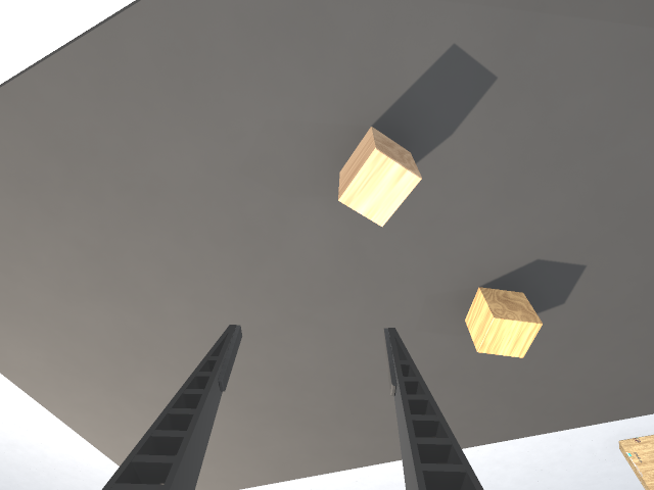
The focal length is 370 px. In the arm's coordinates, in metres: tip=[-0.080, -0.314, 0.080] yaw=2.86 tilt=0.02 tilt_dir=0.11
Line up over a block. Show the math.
Block: pixel (377, 178)
Where the gripper would land: (329, 186)
Gap right in the image ≈ 0.032 m
Gap up in the image ≈ 0.028 m
Image right, in the arm's axes = (cos(yaw), sin(yaw)) = (cos(2.86), sin(2.86)) = (-0.961, 0.278)
Image up, in the arm's axes = (-sin(yaw), cos(yaw)) = (-0.278, -0.961)
Move = gap right × image right + gap up × image up = 0.032 × (-0.961, 0.278) + 0.028 × (-0.278, -0.961) = (-0.039, -0.018) m
Goal = tip + move = (-0.080, -0.314) + (-0.039, -0.018) = (-0.119, -0.332) m
Distance to move = √((-0.039)² + (-0.018)²) = 0.043 m
Lined up already (within 0.02 m)? 0.043 ≥ 0.02, so no
